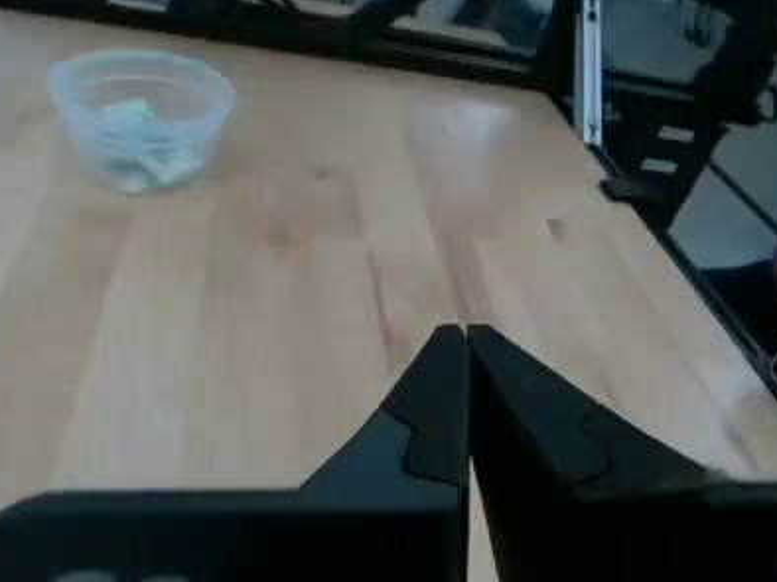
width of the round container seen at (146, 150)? 9.1 cm
